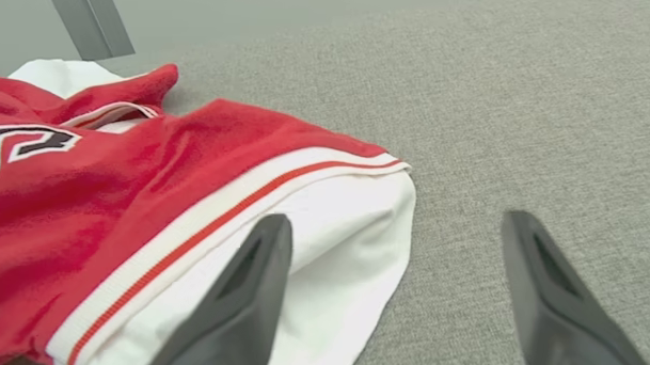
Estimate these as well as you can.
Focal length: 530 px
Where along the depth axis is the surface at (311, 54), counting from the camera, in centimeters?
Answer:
37.0
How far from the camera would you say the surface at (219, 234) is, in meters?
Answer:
0.179
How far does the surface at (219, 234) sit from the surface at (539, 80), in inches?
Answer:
8.4
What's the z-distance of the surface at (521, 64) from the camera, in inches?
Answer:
12.4
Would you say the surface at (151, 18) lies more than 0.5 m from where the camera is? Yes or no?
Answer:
Yes
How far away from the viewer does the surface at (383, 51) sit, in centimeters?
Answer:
35.5
